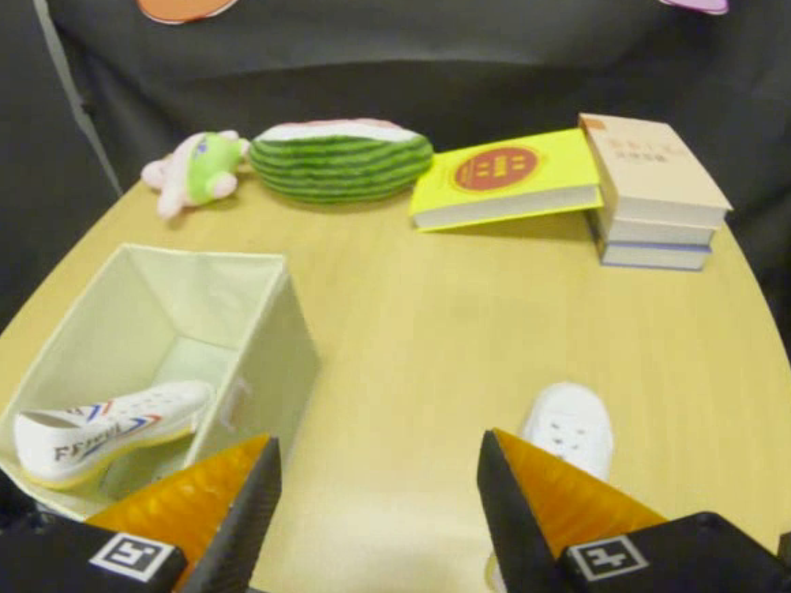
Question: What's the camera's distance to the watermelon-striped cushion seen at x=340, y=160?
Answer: 62.7 cm

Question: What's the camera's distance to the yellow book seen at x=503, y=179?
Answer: 60.0 cm

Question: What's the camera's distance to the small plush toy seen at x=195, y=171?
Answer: 69.6 cm

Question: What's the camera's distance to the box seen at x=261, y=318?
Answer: 33.0 cm

